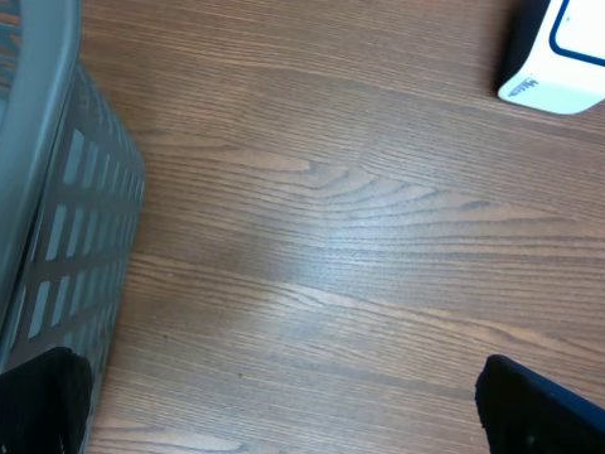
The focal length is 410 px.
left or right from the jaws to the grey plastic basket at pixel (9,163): left
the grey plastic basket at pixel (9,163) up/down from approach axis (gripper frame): up: 0.038m
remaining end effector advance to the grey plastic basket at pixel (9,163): 0.041m
